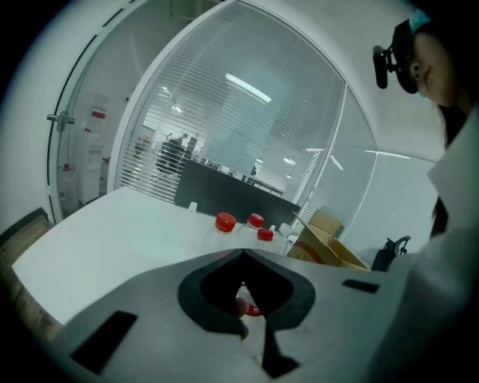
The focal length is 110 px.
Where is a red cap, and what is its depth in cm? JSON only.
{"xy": [225, 224], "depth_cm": 16.9}
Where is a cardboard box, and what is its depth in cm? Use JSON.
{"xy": [316, 245], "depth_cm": 35.4}
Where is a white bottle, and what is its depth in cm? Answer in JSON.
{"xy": [265, 234], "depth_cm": 22.2}
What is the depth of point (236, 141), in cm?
61.6
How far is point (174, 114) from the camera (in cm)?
46.8
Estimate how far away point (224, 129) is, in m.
0.57
